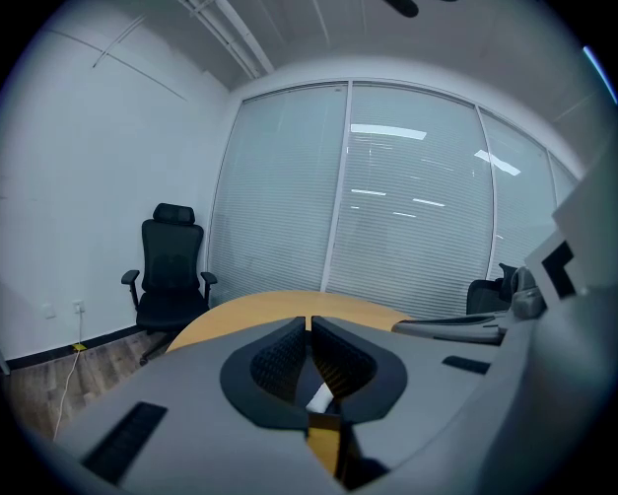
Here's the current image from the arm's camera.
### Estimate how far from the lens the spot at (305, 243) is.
88.7 centimetres

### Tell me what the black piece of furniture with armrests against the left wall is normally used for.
Sitting on, usually at a desk.

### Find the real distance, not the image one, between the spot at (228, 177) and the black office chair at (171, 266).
82.9 centimetres

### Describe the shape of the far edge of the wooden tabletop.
The far edge of the tabletop is rounded in a smooth curve.

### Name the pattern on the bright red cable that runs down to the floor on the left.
The cable is white, not red.

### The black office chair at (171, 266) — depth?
86.9 centimetres

